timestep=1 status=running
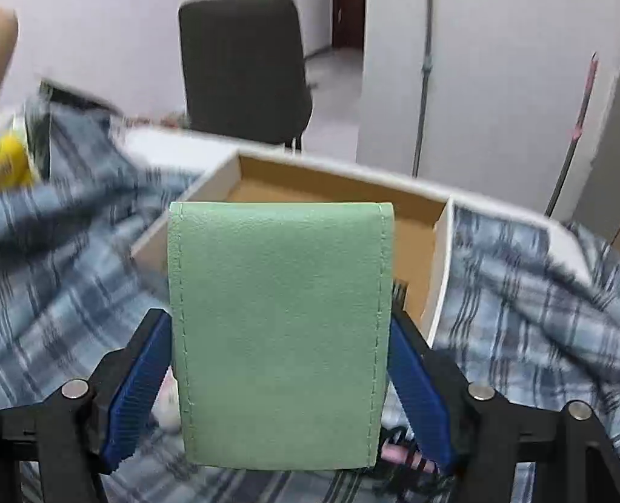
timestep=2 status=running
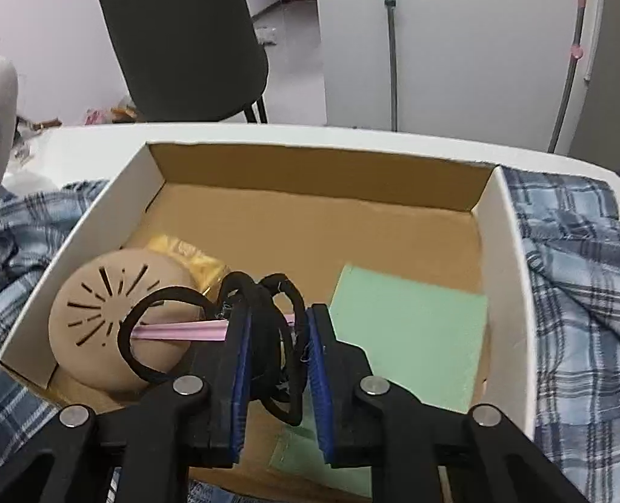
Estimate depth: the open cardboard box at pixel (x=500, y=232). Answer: Approx. 18.6 centimetres.
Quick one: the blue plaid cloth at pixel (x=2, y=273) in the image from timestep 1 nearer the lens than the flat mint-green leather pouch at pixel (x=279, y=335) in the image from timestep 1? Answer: Nope.
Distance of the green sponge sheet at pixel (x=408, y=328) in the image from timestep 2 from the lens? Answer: Approx. 15.3 centimetres.
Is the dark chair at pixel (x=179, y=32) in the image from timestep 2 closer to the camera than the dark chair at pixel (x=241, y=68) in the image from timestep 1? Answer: Yep.
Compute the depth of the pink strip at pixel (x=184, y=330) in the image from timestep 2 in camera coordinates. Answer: Approx. 13.4 centimetres.
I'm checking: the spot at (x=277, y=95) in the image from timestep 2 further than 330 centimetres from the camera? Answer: Nope.
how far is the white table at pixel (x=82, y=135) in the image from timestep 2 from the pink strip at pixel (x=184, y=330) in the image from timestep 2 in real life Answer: Approx. 36.0 centimetres.
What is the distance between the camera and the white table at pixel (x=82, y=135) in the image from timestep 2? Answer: Approx. 36.5 centimetres.
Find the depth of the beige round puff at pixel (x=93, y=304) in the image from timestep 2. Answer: Approx. 16.3 centimetres.
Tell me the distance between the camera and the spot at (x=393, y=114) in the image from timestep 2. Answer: Approx. 128.5 centimetres.
